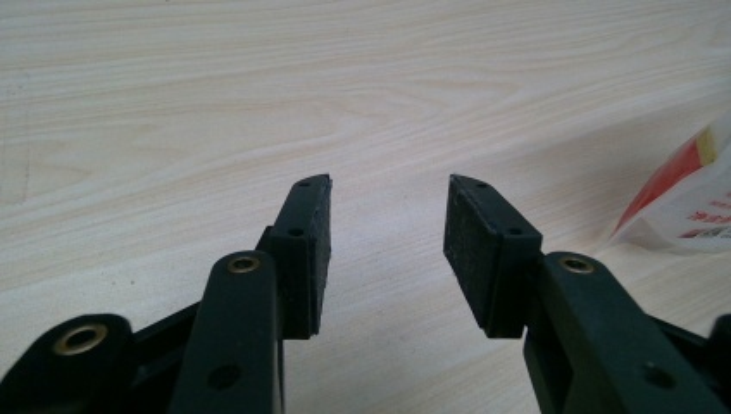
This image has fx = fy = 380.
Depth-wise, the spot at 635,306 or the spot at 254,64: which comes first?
spot at 635,306
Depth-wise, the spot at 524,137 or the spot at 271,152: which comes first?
spot at 271,152
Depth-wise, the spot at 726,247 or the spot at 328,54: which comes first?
spot at 726,247
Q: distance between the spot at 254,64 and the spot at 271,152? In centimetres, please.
7.0
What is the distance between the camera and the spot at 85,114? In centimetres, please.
18.5
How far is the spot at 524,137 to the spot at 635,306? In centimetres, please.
16.9
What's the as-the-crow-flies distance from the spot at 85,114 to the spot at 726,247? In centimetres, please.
31.1
